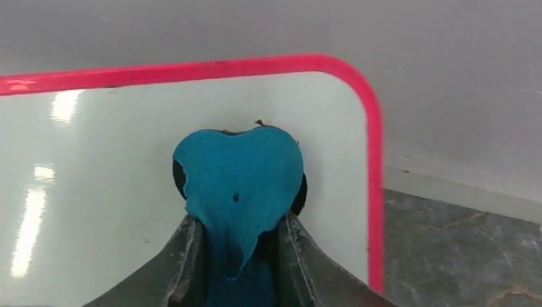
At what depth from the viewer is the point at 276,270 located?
131 millimetres

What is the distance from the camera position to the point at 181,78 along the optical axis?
151mm

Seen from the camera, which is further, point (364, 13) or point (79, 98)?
point (364, 13)

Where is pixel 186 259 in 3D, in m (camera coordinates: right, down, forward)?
(-0.018, 0.023, 0.103)

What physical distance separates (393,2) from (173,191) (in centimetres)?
16.9

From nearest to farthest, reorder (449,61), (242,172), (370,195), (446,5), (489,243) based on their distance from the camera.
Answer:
(242,172) < (370,195) < (446,5) < (449,61) < (489,243)

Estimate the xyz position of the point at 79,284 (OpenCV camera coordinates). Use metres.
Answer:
(-0.063, 0.043, 0.153)

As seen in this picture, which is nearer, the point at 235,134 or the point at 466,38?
the point at 235,134

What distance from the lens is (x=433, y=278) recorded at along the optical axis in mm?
351

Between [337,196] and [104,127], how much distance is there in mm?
77

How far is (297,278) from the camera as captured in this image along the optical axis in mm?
96

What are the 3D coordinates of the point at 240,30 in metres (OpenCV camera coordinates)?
(-0.019, -0.075, 0.296)

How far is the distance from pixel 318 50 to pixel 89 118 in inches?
7.15

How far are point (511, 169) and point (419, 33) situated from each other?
0.539 ft

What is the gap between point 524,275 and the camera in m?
0.365

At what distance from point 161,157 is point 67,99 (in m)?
0.034

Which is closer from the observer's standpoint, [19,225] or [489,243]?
[19,225]

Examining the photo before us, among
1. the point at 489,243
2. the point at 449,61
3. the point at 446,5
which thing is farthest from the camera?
the point at 489,243

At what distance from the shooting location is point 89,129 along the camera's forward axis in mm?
150

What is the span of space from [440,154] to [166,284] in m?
0.323

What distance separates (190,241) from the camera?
11.5 centimetres

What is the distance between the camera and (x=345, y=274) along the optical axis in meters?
0.097

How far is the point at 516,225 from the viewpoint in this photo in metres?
0.384
